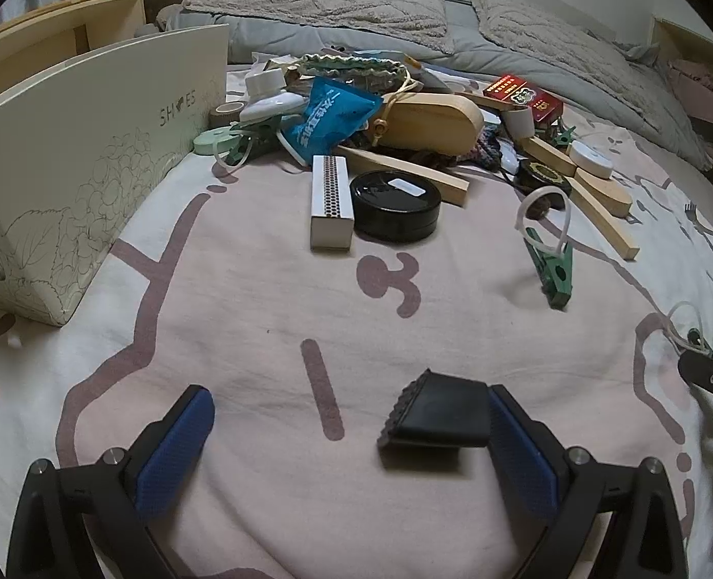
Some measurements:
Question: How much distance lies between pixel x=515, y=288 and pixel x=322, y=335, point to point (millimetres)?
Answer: ~92 millimetres

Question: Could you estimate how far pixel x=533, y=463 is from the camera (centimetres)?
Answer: ~6.6 centimetres

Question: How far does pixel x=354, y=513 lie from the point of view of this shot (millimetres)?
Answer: ~75 millimetres

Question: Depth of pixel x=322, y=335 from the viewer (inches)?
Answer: ~4.6 inches

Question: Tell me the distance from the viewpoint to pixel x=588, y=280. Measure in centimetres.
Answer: ~14.4 centimetres

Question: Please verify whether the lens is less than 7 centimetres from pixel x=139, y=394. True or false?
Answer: False

